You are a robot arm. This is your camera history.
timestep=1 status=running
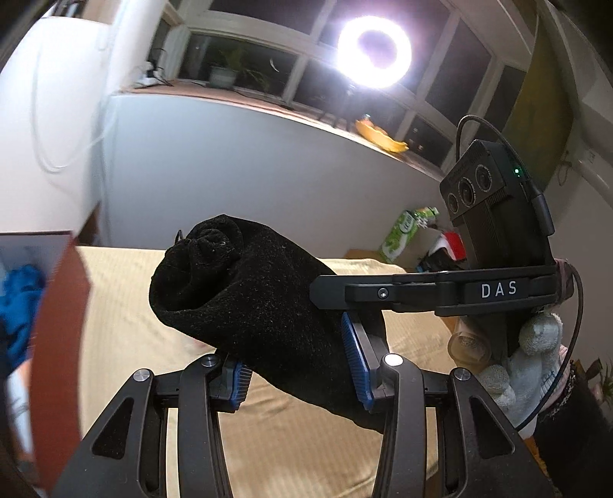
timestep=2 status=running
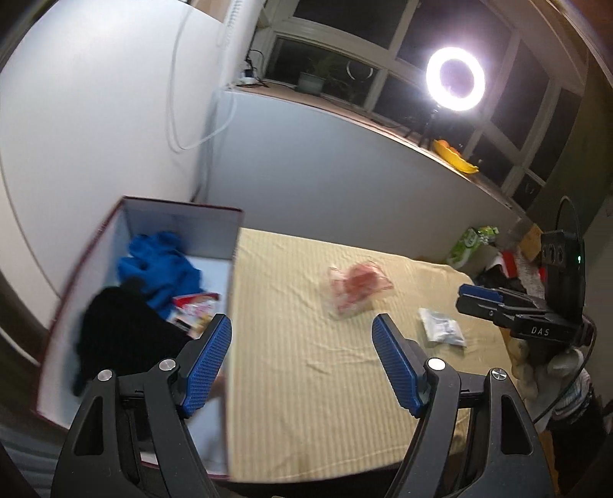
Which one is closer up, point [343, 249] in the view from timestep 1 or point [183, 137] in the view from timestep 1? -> Point [183, 137] in the view from timestep 1
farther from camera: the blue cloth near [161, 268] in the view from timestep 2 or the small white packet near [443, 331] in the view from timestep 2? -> The small white packet
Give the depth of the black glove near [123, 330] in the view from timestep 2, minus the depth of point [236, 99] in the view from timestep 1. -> -41.0 cm
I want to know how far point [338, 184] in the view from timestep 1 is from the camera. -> About 74.2 cm
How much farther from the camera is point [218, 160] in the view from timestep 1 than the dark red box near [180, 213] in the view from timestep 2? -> 28.7 cm
